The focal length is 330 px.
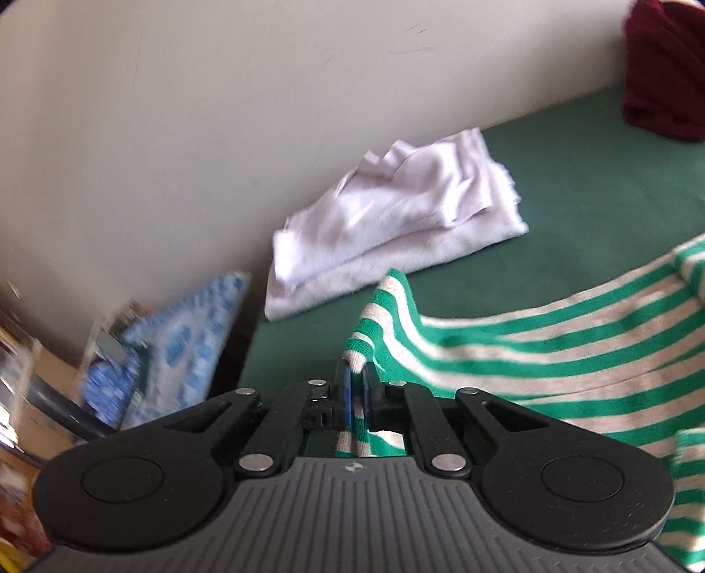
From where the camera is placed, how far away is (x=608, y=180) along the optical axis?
8.81 inches

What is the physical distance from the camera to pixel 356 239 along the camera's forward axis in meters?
0.298

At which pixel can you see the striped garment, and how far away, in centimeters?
[551,353], 18.2 centimeters

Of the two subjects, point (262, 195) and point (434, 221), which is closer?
point (434, 221)

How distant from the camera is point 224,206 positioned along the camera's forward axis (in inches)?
18.06

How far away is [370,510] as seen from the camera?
46 millimetres

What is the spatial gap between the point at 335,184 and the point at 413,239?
0.665 feet

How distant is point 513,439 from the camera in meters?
0.060

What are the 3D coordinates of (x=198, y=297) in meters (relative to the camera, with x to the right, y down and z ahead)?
(-0.312, 0.015, 0.583)

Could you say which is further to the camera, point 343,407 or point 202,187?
point 202,187

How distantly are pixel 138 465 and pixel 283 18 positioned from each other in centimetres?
38.8

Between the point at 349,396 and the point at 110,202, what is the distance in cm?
58.4

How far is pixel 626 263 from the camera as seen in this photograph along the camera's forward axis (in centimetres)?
17.9

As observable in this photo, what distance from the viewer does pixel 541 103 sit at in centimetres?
30.1

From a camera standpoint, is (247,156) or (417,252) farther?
(247,156)

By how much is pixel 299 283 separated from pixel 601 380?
0.275 metres

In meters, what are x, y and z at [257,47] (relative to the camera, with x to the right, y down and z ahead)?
(-0.113, -0.271, 0.281)

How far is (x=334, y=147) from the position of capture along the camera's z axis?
0.384 meters
